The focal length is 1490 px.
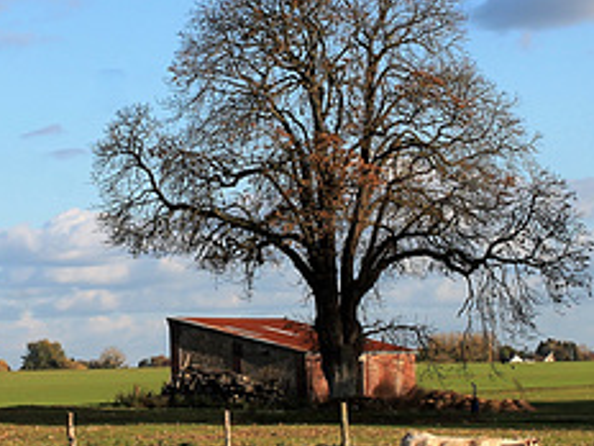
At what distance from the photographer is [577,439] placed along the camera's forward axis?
1723 inches

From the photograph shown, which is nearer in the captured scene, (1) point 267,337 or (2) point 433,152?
(2) point 433,152

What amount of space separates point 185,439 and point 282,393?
916 inches

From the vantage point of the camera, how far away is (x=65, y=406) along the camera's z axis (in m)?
73.4

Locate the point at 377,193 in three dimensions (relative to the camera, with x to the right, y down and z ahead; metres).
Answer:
(3.05, -1.13, 57.60)

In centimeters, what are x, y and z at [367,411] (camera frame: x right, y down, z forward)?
(274, 743, 5952)

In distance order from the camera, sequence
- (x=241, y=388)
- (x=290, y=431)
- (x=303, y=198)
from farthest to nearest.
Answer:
(x=241, y=388) → (x=303, y=198) → (x=290, y=431)

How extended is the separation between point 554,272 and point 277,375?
15707 mm

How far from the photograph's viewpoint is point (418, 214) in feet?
189

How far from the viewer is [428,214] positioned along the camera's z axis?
57636 millimetres

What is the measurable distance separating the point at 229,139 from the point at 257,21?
4.83 meters

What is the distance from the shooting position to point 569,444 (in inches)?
1644

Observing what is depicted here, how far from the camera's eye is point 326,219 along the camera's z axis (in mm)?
56093

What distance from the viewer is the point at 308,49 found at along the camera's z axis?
58710 millimetres

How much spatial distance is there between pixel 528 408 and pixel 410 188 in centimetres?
1169

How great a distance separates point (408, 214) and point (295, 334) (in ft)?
58.7

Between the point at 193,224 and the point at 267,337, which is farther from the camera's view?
the point at 267,337

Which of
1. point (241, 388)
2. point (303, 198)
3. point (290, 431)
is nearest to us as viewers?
point (290, 431)

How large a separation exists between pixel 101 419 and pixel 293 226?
10731 mm

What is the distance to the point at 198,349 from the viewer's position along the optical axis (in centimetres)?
7143

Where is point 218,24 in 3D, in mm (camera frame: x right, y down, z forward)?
(-3101, -7867, 59109)

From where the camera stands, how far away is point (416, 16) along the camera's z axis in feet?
195
